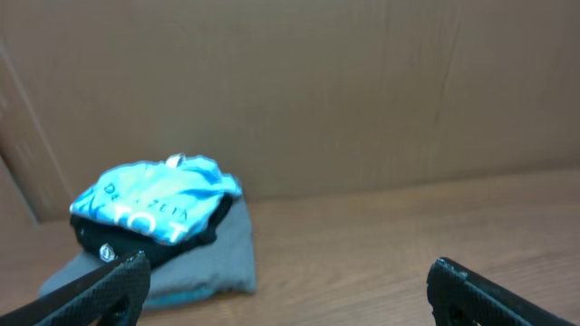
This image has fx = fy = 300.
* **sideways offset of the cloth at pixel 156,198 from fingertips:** 7.9 inches left.
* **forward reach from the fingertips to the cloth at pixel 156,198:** 11.7 inches.
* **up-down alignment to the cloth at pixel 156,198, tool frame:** 6.5 inches down.
